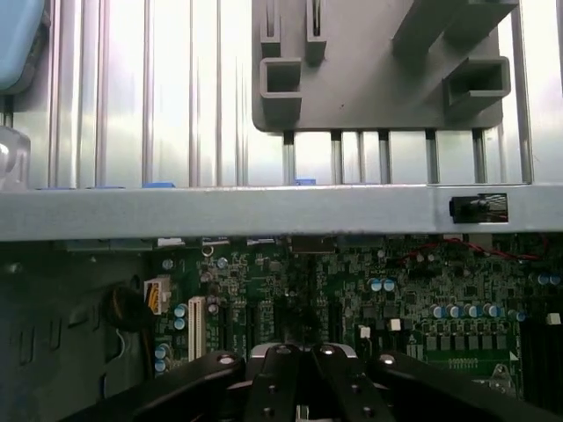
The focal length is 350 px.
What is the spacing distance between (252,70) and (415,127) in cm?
14.5

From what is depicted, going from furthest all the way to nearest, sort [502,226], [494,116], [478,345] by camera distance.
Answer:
[494,116], [478,345], [502,226]

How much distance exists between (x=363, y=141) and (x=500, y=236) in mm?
129

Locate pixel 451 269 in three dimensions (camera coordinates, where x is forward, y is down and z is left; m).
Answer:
(0.261, 0.041, -0.130)

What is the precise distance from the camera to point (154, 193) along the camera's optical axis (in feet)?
0.381

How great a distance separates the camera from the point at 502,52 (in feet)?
0.973

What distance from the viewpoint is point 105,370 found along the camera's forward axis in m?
0.204

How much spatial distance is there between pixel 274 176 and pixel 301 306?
107 millimetres

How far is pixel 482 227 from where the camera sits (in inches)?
4.57

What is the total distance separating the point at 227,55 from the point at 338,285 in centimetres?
21.3

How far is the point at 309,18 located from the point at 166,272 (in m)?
0.226

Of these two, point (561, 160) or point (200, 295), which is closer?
point (200, 295)

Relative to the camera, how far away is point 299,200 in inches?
4.56

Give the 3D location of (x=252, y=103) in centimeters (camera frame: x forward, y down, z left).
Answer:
(28.8, -9.3, 2.3)

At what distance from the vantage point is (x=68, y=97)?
11.51 inches

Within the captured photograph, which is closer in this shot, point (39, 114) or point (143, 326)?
point (143, 326)

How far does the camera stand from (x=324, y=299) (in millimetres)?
260

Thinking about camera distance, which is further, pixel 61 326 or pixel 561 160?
pixel 561 160

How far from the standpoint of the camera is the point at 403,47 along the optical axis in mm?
283

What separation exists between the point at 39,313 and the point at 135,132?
18.1 centimetres

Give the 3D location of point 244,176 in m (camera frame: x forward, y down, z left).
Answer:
(0.288, -0.032, 0.030)

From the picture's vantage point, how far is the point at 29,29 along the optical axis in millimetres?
271

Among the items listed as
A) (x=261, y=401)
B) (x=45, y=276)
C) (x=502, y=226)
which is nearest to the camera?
(x=261, y=401)
